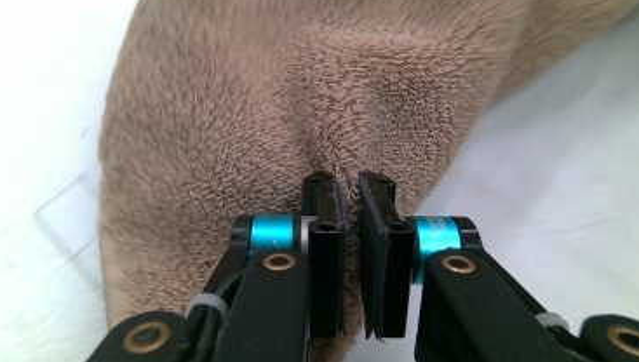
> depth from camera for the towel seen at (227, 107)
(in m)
0.10 metres
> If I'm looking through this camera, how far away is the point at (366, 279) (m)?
0.09 metres
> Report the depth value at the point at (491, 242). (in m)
0.14 metres
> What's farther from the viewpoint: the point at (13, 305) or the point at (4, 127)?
the point at (4, 127)
